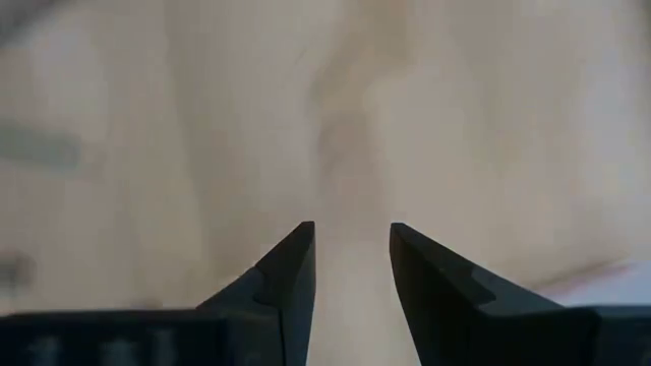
Q: How far does the spot at column 630, row 281 lie from the point of view of this shot?
A. 25cm
B. 48cm
C. 176cm
D. 92cm
A: A.
Q: Guess how far the spot at column 323, row 308 is from the lens.
A. 36cm
B. 16cm
C. 24cm
A: C.
Q: What's the depth of the spot at column 419, row 284 in this frame?
A. 8cm
B. 5cm
C. 4cm
A: A.
Q: Which is at less depth: the spot at column 243, row 261 or the spot at column 112, row 325?
A. the spot at column 112, row 325
B. the spot at column 243, row 261
A: A.
Q: If I'm looking through this camera, how far away is the spot at column 464, row 287?
A. 6cm
B. 10cm
C. 4cm
A: A.
Q: What's the depth of the spot at column 409, row 208 in this frame?
A. 24cm
B. 49cm
A: A.
